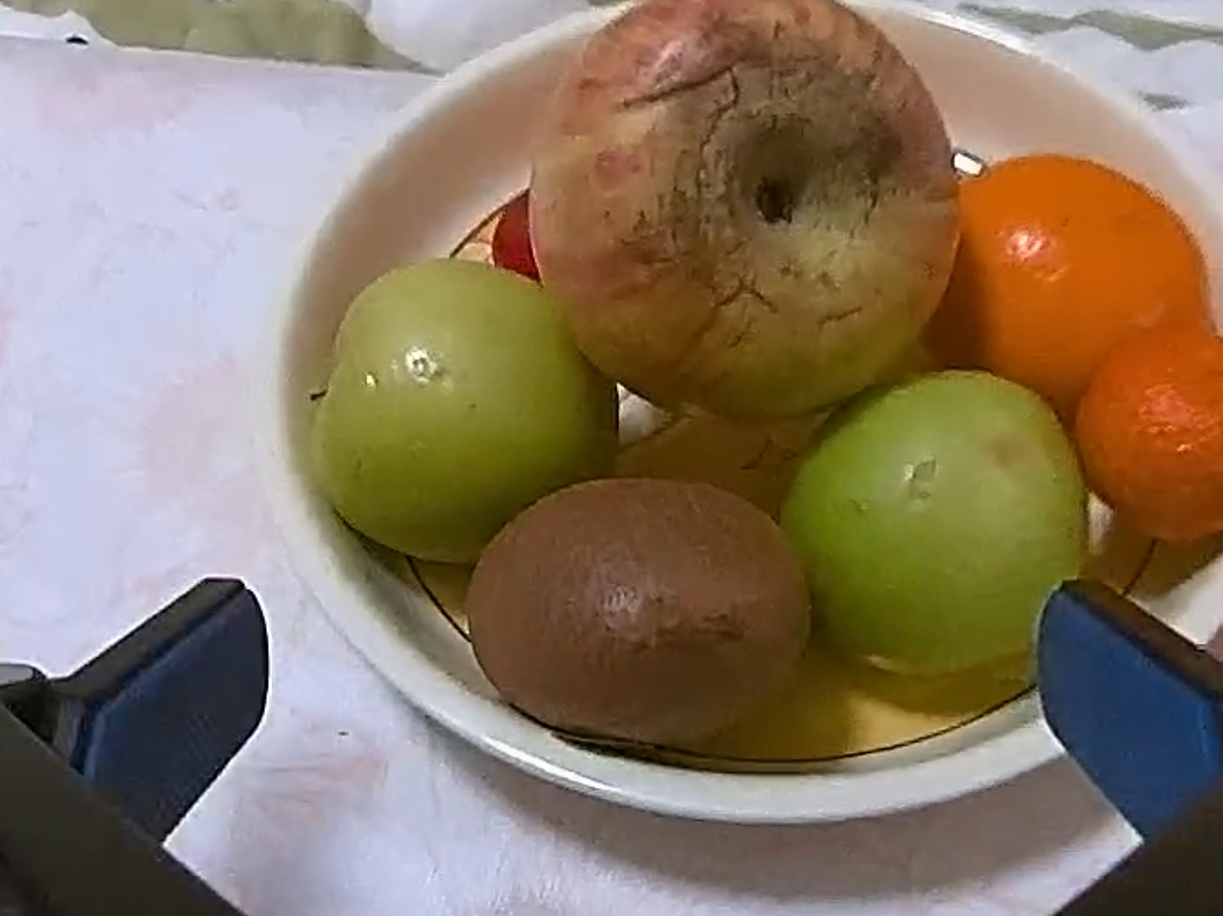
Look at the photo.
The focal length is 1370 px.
If the kiwi were mistakenly moved to exactly where the mandarin @ <1178, 427> is, would it shift to the left or right? Right.
After a horizontal flip (left swapped with right), which half of the image would the mandarin @ <1178, 427> be in, right or left? Left.
